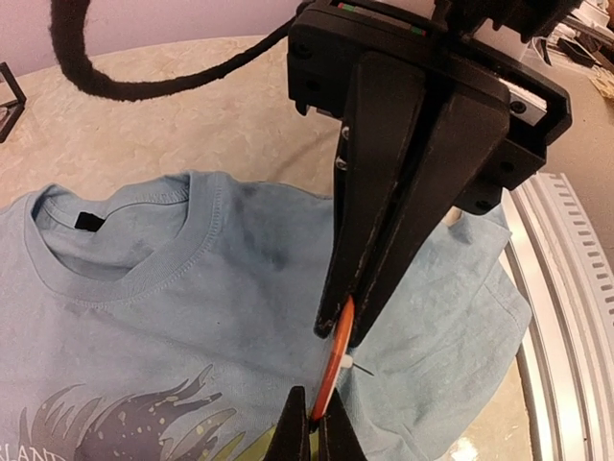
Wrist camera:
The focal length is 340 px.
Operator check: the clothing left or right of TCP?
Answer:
left
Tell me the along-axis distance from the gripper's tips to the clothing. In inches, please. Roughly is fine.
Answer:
3 inches
